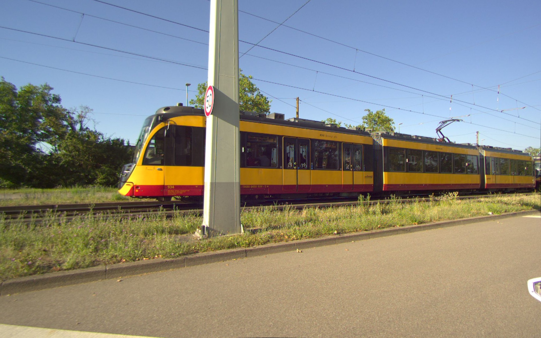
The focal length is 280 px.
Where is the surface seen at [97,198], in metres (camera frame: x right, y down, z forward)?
(-6.80, 1.05, 10.80)

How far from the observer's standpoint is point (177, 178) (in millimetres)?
9920

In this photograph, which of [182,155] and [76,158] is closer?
[182,155]

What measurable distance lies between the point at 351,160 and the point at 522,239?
8.83 meters

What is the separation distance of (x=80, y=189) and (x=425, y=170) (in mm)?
18982

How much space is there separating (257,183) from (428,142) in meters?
12.8

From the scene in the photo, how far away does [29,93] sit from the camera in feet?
109

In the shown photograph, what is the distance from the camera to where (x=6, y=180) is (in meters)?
27.9

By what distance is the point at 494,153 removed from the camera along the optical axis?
22863mm

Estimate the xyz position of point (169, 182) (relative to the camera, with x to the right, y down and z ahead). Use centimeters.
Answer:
(-365, 38, 984)

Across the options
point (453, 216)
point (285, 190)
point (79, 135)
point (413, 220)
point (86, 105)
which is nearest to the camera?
point (413, 220)

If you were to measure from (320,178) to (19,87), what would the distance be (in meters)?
36.5

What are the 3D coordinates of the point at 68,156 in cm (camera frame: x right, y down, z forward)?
(-2151, -147, 2924)

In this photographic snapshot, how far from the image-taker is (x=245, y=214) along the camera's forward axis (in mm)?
6838

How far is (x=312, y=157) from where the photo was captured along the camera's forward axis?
13.2m

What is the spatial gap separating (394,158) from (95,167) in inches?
1184

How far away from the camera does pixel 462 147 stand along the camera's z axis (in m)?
20.3

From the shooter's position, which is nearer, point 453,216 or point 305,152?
point 453,216

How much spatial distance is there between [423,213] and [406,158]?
46.6 ft

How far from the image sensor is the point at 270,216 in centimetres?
688

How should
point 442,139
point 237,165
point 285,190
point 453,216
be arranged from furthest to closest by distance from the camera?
point 442,139
point 285,190
point 453,216
point 237,165

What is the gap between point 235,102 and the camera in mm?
5537
